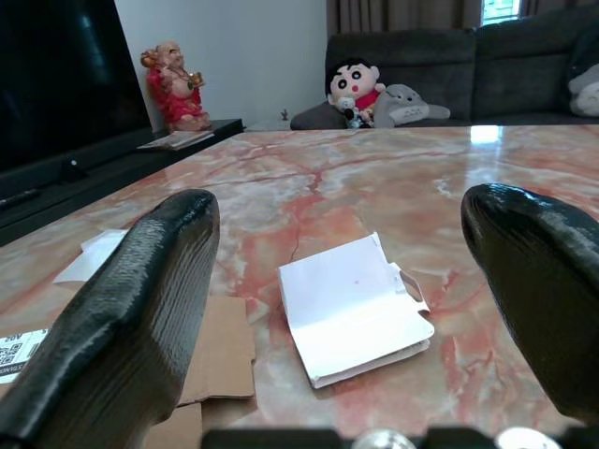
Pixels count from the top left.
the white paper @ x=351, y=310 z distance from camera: 28 cm
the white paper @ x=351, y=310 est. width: 11 cm
